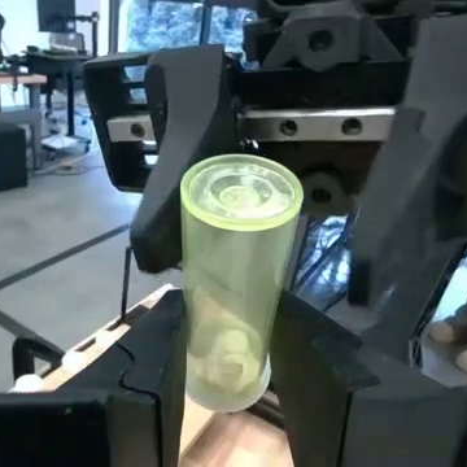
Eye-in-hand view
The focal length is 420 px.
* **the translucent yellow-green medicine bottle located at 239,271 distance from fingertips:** 3.0 centimetres
